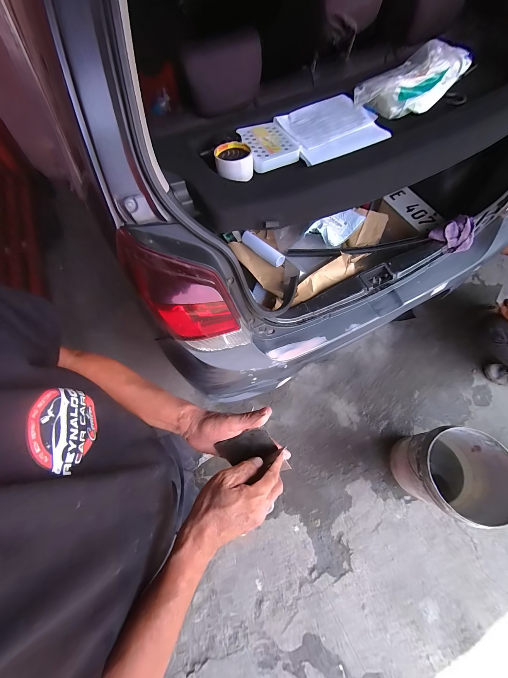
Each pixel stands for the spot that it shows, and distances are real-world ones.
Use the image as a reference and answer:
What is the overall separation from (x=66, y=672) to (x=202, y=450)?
222 millimetres

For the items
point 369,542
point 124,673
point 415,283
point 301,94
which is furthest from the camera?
point 369,542

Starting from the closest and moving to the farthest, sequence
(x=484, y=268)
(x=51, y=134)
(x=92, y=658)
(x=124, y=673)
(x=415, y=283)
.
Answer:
1. (x=92, y=658)
2. (x=124, y=673)
3. (x=51, y=134)
4. (x=415, y=283)
5. (x=484, y=268)

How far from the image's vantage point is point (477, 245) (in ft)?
3.17

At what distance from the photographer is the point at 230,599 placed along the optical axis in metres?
1.03

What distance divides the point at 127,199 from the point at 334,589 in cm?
156.4

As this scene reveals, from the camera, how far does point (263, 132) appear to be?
0.60 meters

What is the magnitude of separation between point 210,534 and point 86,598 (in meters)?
0.12

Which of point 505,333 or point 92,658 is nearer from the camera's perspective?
point 92,658

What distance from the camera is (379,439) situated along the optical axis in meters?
1.26

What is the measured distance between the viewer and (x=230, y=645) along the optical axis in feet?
3.21

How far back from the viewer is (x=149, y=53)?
0.83 metres

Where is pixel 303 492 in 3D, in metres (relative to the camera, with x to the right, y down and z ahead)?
(0.240, 0.740, 1.184)

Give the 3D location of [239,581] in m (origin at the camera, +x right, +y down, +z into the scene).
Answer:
(-0.061, 1.043, 1.054)

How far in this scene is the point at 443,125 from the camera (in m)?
0.56

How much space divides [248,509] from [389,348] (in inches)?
56.54

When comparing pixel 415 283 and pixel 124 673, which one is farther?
pixel 415 283

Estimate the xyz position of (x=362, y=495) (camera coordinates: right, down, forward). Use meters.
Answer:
(0.519, 0.744, 1.167)

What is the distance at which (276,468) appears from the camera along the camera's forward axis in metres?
0.34

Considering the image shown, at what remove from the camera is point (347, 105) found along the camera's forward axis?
0.64 metres

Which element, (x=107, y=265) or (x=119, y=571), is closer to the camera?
(x=119, y=571)

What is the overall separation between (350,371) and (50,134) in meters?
1.46

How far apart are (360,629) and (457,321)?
5.386 feet
